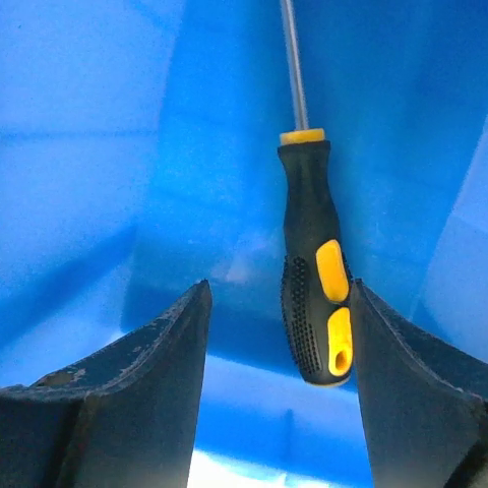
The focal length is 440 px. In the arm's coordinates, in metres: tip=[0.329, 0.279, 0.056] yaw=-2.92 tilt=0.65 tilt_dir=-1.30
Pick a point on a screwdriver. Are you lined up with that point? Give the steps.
Screwdriver: pixel (315, 275)
Where the gripper would land, going straight down: (283, 270)
Offset right in the picture ≈ 0.012 m
Offset up in the picture ≈ -0.001 m
Picture right, in the arm's axes = (cos(yaw), sin(yaw)) = (cos(-2.92), sin(-2.92)) = (-0.976, -0.220)
Picture up, in the arm's axes = (-sin(yaw), cos(yaw)) = (0.220, -0.976)
Move = offset right * picture right + offset up * picture up = 0.012 * (-0.976, -0.220) + (-0.001) * (0.220, -0.976) = (-0.012, -0.002) m
New position = tip + move = (0.329, 0.279) + (-0.012, -0.002) = (0.317, 0.277) m
Length of the move = sqrt((-0.012)^2 + (-0.002)^2) = 0.012 m
Lined up (within 0.02 m)? 0.012 < 0.02, so yes
